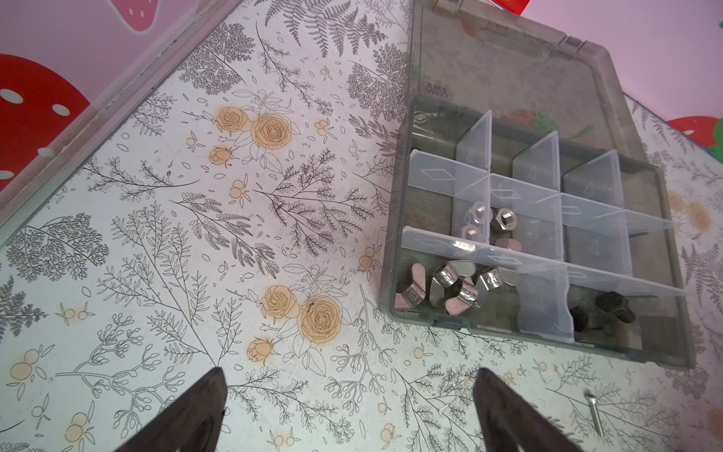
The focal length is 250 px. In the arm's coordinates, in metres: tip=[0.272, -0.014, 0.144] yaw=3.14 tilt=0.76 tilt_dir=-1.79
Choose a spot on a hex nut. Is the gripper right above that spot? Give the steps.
Hex nut: at (505, 219)
Where the gripper would land: (322, 338)
Error right in the picture ≈ 0.191 m
Error up in the picture ≈ 0.109 m
Picture right, in the arm's axes = (cos(yaw), sin(yaw)) = (cos(3.14), sin(3.14)) = (-1.000, 0.002)
Picture up, in the arm's axes = (-sin(yaw), cos(yaw)) = (-0.002, -1.000)
Move = error right × picture right + error up × picture up = 0.191 × (-1.000, 0.002) + 0.109 × (-0.002, -1.000) = (-0.191, -0.109) m
Target = tip + move = (0.272, -0.014) + (-0.191, -0.109) = (0.081, -0.123) m
Distance to move = √((-0.191)² + (-0.109)²) = 0.220 m
Lined up (within 0.02 m)? 0.220 ≥ 0.02, so no
